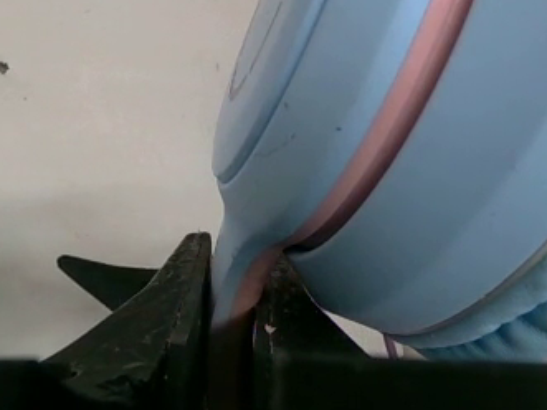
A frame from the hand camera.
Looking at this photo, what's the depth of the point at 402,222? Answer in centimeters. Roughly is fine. It's about 9 cm away.
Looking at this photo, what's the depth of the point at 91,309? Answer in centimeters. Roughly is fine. It's about 57 cm away.
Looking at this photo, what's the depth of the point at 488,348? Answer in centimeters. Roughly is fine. It's about 10 cm away.
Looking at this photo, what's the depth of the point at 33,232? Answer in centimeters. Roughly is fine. It's about 54 cm away.
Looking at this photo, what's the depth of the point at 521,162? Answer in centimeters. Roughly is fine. It's about 8 cm away.
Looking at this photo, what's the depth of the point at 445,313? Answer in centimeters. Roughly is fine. It's about 10 cm away.
